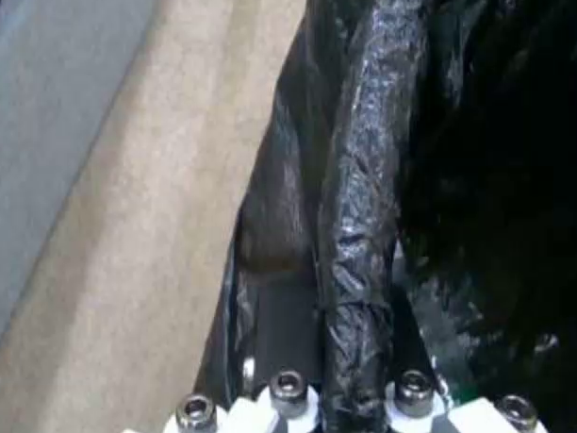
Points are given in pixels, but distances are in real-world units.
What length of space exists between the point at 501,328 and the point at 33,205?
1.649ft

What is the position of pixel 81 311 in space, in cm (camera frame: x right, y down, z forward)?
(-23.8, 8.2, 52.1)

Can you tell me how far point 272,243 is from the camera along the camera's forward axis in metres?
0.128

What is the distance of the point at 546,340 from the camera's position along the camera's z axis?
218mm

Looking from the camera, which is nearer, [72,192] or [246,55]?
[72,192]

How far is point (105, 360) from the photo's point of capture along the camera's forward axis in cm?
49.4

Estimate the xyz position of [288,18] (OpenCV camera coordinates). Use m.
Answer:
(-0.001, -0.216, 0.694)

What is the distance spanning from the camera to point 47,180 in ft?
1.778

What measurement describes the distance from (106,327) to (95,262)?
0.226ft

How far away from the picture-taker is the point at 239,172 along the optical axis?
0.583 metres

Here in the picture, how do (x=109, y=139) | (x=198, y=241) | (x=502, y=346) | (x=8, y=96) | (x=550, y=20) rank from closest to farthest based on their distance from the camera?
(x=550, y=20) < (x=502, y=346) < (x=8, y=96) < (x=198, y=241) < (x=109, y=139)

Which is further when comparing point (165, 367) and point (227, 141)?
point (227, 141)

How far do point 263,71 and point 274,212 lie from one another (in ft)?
1.787

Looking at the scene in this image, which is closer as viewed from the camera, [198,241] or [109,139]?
[198,241]

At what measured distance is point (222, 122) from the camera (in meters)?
0.621

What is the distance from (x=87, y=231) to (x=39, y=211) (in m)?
0.056

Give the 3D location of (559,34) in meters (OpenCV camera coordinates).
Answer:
(0.096, -0.048, 0.168)

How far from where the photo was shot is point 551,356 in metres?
0.217

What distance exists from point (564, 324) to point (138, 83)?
1.945ft

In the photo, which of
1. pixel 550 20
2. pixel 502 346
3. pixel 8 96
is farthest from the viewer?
pixel 8 96

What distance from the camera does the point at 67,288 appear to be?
0.536 meters

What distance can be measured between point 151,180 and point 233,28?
222 millimetres

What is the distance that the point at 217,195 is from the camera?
1.872 ft
